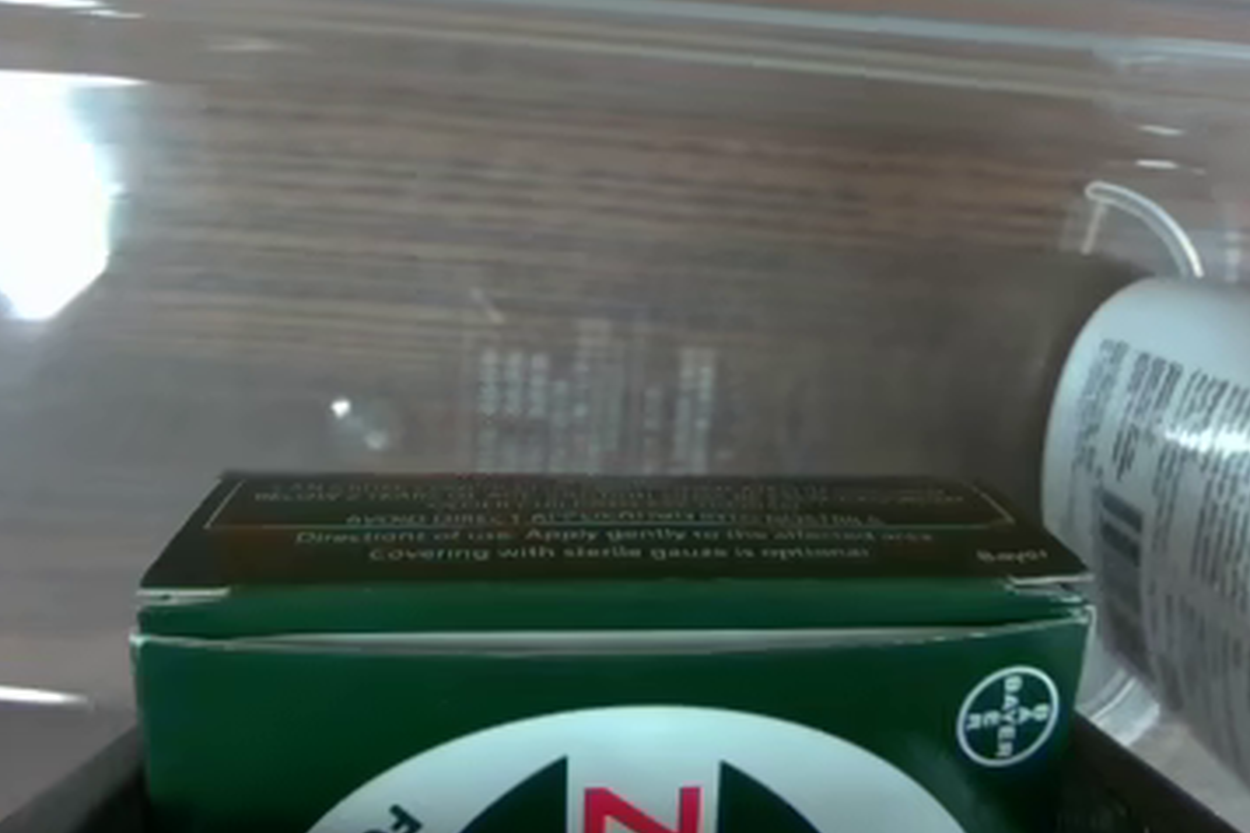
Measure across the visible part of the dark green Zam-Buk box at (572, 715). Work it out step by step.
Actual span ≈ 6.0 cm
Edges: (145, 715), (1066, 715)
Span in pixels = 1066 - 145 = 921 px
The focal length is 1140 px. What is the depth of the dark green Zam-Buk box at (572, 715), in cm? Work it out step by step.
Distance = focal length * actual span / span in pixels = 1140 * 6.0 / 921 = 7.4 cm
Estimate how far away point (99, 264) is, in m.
0.19
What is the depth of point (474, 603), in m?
0.07
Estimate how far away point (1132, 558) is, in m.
0.16
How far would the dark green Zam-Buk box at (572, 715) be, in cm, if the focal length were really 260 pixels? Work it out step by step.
Distance = focal length * actual span / span in pixels = 260 * 6.0 / 921 = 1.7 cm
